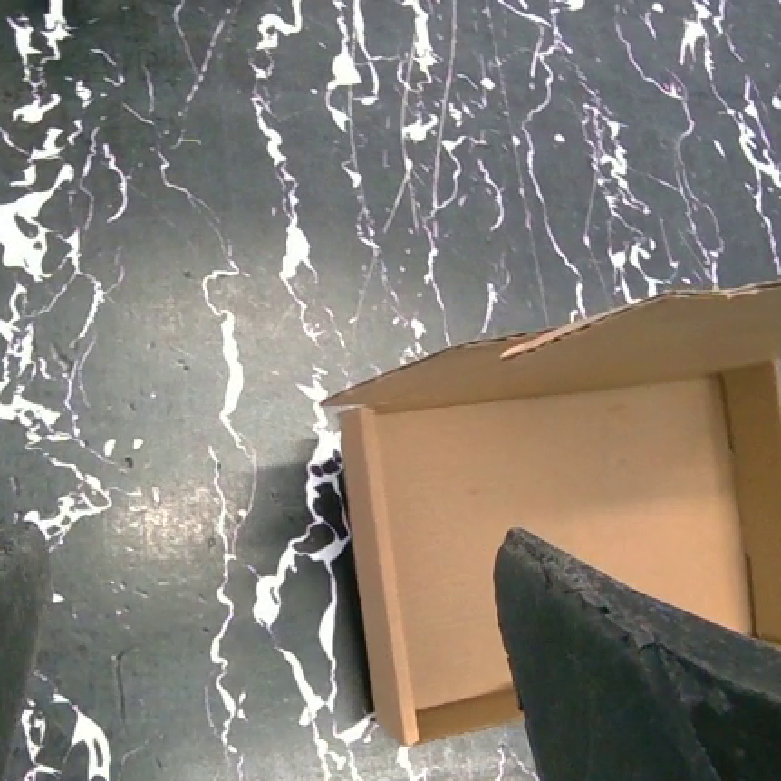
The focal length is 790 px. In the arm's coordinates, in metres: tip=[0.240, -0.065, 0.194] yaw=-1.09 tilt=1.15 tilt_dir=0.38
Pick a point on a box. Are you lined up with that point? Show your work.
Box: pixel (588, 433)
Going straight down, the gripper lands at: (180, 598)
Offset right in the image ≈ 0.180 m
Offset up in the image ≈ 0.075 m
Image right, in the arm's axes = (cos(yaw), sin(yaw)) = (cos(-1.09), sin(-1.09)) = (0.462, -0.887)
Image up, in the arm's axes = (-sin(yaw), cos(yaw)) = (0.887, 0.462)
Move = offset right * image right + offset up * image up = 0.180 * (0.462, -0.887) + 0.075 * (0.887, 0.462) = (0.150, -0.125) m
New position = tip + move = (0.240, -0.065) + (0.150, -0.125) = (0.390, -0.190) m
Distance to move = sqrt(0.150^2 + (-0.125)^2) = 0.195 m
Lined up (within 0.02 m)? 0.195 >= 0.02, so no
